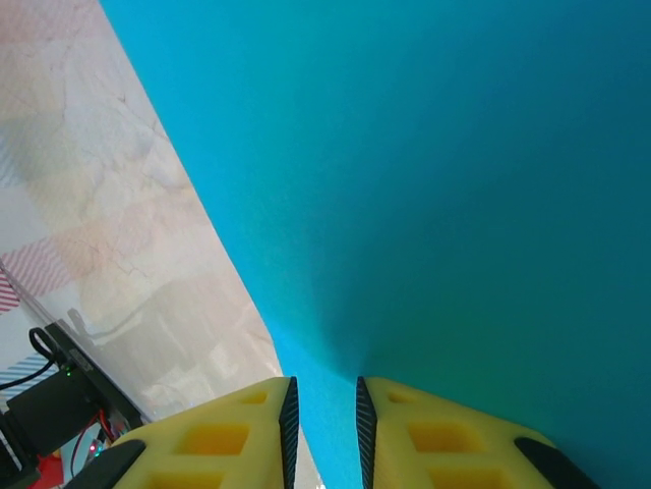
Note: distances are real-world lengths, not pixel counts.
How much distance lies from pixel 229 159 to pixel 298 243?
0.03 m

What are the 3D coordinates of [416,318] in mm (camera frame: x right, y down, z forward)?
(17, 13, 72)

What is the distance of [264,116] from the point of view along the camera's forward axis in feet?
0.25

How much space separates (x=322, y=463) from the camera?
0.12 meters

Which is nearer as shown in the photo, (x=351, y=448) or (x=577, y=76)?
(x=577, y=76)

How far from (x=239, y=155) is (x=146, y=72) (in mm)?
37

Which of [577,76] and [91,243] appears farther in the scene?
[91,243]

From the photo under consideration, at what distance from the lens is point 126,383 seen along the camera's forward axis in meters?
0.30

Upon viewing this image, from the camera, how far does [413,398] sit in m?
0.08

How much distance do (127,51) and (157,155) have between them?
0.03 metres

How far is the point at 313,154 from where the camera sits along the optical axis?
72 mm

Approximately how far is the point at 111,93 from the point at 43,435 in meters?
0.35

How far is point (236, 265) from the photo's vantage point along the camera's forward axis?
4.29 inches

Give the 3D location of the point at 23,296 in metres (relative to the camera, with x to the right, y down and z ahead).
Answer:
(-0.407, 0.070, 0.543)

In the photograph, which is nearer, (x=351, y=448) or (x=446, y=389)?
(x=446, y=389)

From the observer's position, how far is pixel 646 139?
1.63 inches

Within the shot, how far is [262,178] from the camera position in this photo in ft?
0.28

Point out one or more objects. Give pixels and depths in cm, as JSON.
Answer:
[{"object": "smooth teal sheet", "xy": [458, 183], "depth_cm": 5.6}]
